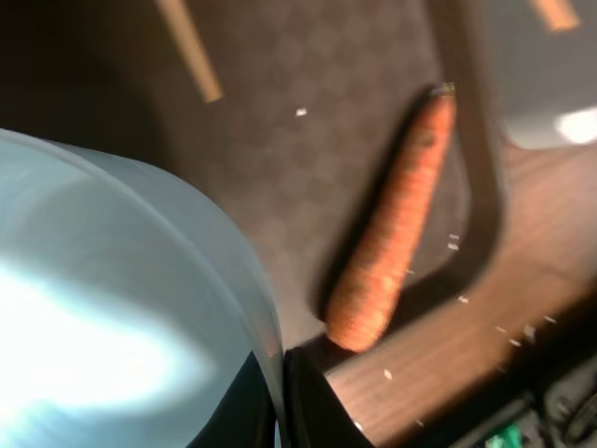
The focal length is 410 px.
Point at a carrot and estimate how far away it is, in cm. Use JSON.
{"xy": [362, 305], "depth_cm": 17.5}
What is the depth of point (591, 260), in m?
0.26
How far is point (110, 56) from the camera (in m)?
0.15
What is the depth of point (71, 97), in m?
0.15
